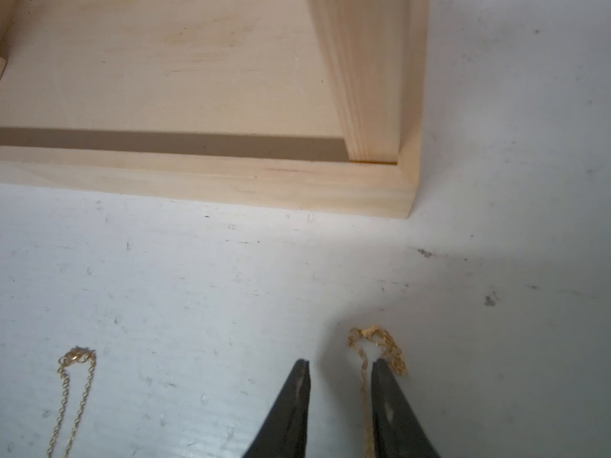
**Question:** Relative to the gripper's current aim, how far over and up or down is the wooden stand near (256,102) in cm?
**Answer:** 4.5 left, 8.2 up

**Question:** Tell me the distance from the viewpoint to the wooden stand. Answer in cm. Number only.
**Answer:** 13.6

